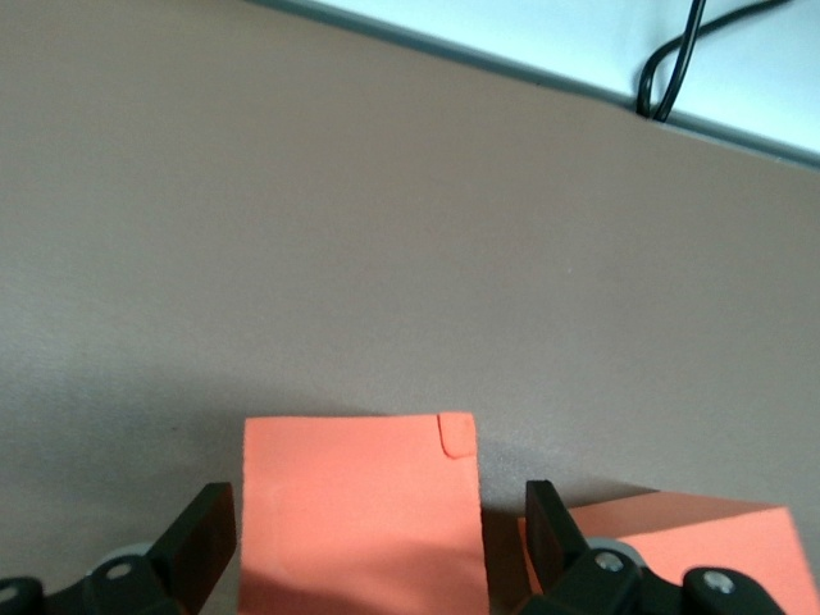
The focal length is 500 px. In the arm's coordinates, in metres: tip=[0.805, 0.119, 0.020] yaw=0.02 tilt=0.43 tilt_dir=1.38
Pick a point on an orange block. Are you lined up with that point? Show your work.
Orange block: at (363, 513)
Going straight down, the gripper lands at: (380, 489)
Error right in the picture ≈ -0.006 m
Error up in the picture ≈ -0.003 m
Picture right, in the arm's axes = (cos(yaw), sin(yaw)) = (cos(0.02), sin(0.02)) = (1.000, 0.020)
Picture up, in the arm's axes = (-sin(yaw), cos(yaw)) = (-0.020, 1.000)
Move = error right · picture right + error up · picture up = -0.006 · (1.000, 0.020) + (-0.003) · (-0.020, 1.000) = (-0.006, -0.003) m
Target = tip + move = (0.805, 0.119) + (-0.006, -0.003) = (0.799, 0.116) m
Length of the move = √((-0.006)² + (-0.003)²) = 0.007 m
Lined up (within 0.02 m)? 0.007 < 0.02, so yes
